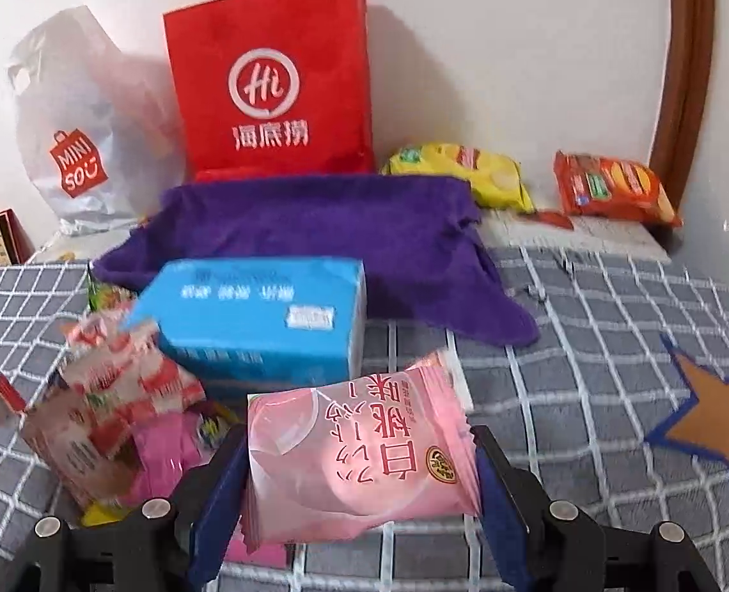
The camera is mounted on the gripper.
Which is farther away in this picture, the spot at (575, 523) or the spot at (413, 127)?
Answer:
Probably the spot at (413, 127).
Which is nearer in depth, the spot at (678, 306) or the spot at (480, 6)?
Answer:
The spot at (678, 306) is closest.
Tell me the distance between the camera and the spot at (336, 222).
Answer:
Close to 16.7in.
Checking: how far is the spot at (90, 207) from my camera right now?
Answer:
Its depth is about 18.2in.
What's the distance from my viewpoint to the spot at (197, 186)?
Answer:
The camera is 18.7in from the spot at (197, 186).
